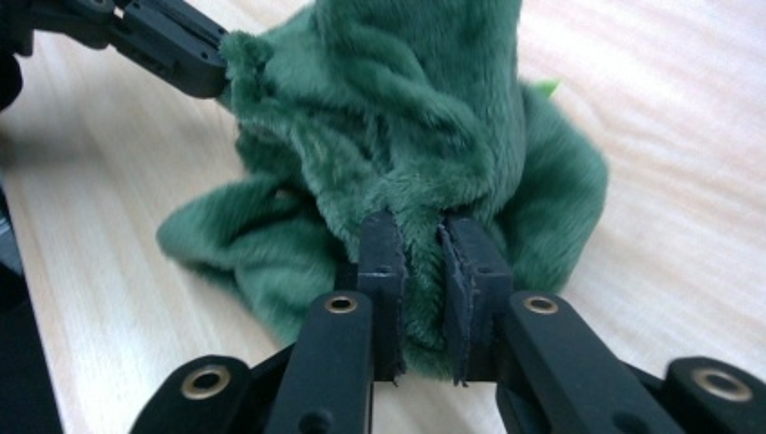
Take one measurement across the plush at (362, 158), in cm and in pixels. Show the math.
Physical size ≈ 11.1 cm
Opposite edges: (234, 114), (588, 236)
Apparent size = sqrt((588 - 234)^2 + (236 - 114)^2) = 374 px
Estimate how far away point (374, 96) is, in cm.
10.4
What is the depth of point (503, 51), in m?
0.099
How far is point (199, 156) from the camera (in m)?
0.208
